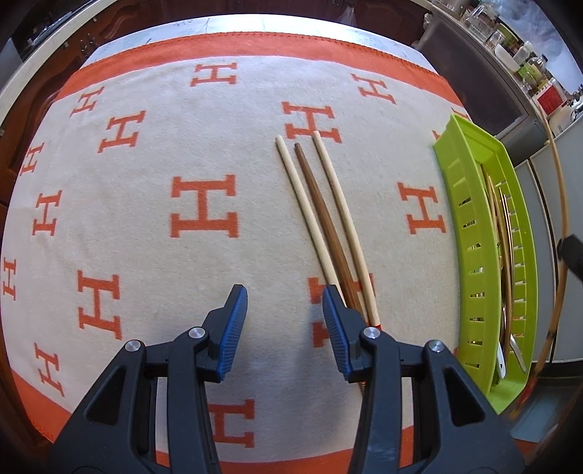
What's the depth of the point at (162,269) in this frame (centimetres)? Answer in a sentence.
The distance between the lens and the point at (162,269) is 12.7 centimetres.
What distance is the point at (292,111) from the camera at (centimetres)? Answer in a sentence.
The depth of the point at (292,111) is 17.5 centimetres.
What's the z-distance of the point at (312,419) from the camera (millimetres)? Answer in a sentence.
Relative to the camera, the point at (312,419) sits at a depth of 110 millimetres.
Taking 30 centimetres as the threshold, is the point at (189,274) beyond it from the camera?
nope
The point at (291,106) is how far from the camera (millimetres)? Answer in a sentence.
Looking through the camera, the point at (291,106) is about 177 millimetres away.
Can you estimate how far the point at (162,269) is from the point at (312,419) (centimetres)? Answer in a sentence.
The 3D distance between the point at (312,419) and the point at (162,269) comes to 14.2 centimetres.
